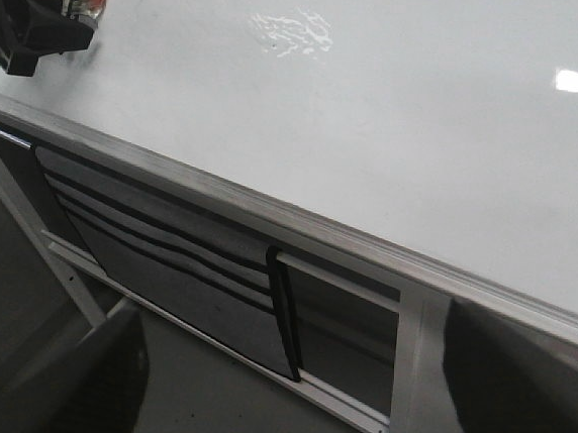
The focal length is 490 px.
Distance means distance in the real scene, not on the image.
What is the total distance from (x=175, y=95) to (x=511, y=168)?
27.0cm

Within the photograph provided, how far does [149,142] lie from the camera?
444 millimetres

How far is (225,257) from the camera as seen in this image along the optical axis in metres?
0.550

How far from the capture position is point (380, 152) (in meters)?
0.334

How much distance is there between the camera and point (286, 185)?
1.243ft

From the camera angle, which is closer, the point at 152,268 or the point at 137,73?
the point at 137,73

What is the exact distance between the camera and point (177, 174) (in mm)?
429

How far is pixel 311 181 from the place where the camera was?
1.202 feet

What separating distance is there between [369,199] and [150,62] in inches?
8.90

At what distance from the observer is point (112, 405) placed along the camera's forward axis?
94 millimetres

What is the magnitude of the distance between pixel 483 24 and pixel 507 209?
0.359ft

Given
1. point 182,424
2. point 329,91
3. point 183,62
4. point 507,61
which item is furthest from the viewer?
point 182,424

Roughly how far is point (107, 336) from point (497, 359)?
0.072m

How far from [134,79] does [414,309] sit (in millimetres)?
314

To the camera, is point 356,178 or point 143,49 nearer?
point 356,178

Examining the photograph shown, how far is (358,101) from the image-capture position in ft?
1.100

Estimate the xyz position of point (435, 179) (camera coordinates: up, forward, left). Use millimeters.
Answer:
(24, 318, -94)

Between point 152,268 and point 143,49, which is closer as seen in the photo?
point 143,49

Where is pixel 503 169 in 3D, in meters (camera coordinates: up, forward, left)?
(0.028, 0.295, -0.128)

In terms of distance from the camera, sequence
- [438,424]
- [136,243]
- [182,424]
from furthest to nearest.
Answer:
[182,424] > [136,243] > [438,424]

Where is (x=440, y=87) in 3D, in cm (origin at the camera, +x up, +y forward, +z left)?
(8.0, 30.5, -9.4)

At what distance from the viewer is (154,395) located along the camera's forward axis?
1193 millimetres

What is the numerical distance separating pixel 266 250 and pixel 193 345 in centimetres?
84.7
